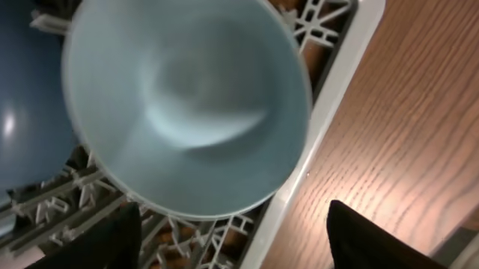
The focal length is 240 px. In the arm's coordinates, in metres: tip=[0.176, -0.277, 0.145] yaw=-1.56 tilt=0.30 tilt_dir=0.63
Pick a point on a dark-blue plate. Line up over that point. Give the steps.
Dark-blue plate: at (22, 127)
Where the gripper would land: (265, 141)
Gap right in the image ≈ -0.173 m
Gap up in the image ≈ 0.023 m
Image right, in the arm's axes = (cos(yaw), sin(yaw)) = (cos(-1.56), sin(-1.56)) = (0.011, -1.000)
Image up, in the arm's axes = (-sin(yaw), cos(yaw)) = (1.000, 0.011)
Move = gap right × image right + gap up × image up = -0.173 × (0.011, -1.000) + 0.023 × (1.000, 0.011) = (0.021, 0.173) m
Goal = tip + move = (0.176, -0.277) + (0.021, 0.173) = (0.197, -0.104) m
Length of the move = √(0.021² + 0.173²) = 0.174 m
Already lined up (within 0.02 m)? 0.174 ≥ 0.02, so no
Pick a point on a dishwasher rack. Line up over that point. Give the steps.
Dishwasher rack: at (330, 102)
Where the gripper would land: (265, 141)
Gap right in the image ≈ 0.054 m
Gap up in the image ≈ 0.040 m
Image right, in the arm's axes = (cos(yaw), sin(yaw)) = (cos(-1.56), sin(-1.56)) = (0.011, -1.000)
Image up, in the arm's axes = (-sin(yaw), cos(yaw)) = (1.000, 0.011)
Move = gap right × image right + gap up × image up = 0.054 × (0.011, -1.000) + 0.040 × (1.000, 0.011) = (0.041, -0.054) m
Goal = tip + move = (0.176, -0.277) + (0.041, -0.054) = (0.217, -0.331) m
Length of the move = √(0.041² + (-0.054)²) = 0.068 m
Already lined up (within 0.02 m)? 0.068 ≥ 0.02, so no
